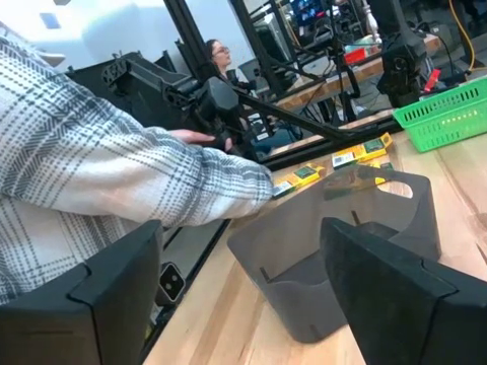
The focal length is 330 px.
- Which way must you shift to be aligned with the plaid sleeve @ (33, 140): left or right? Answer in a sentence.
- To line up with the plaid sleeve @ (33, 140), the gripper must shift left.
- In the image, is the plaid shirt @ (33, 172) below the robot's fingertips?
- No.
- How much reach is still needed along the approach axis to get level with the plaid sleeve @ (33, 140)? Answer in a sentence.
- Only counting the approach direction, the plaid sleeve @ (33, 140) is forward of the fingertip plane by 23.5 centimeters.
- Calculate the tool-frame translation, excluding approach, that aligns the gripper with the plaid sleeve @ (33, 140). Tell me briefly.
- Move 20.2 centimeters left and 2.1 centimeters down.
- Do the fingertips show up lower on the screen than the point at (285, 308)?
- No.
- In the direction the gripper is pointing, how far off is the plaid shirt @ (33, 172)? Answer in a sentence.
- Depth-wise, along the approach, the plaid shirt @ (33, 172) lies in front of the fingers by 23.4 centimeters.
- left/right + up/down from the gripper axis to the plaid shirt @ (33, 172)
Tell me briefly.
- Shift 20.8 centimeters left and 5.6 centimeters down.
